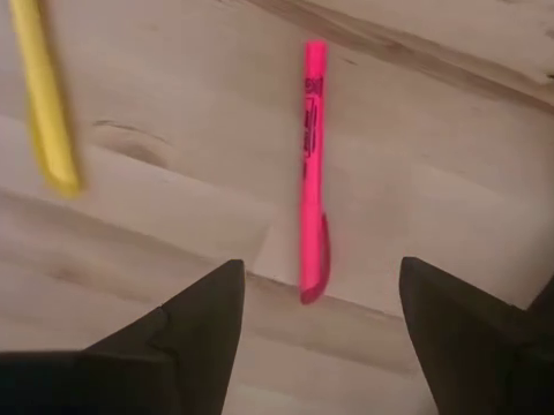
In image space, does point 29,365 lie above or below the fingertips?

Point 29,365 appears below the fingertips in the image.

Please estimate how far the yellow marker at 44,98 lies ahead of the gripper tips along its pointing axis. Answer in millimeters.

Roughly 81mm.

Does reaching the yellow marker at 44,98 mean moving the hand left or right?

Left for the yellow marker at 44,98.

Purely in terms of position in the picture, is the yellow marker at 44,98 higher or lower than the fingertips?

In the picture, the yellow marker at 44,98 appears higher than the fingertips.

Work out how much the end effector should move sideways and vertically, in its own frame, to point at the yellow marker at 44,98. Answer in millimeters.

Move the gripper 123mm to the left and 44mm up.

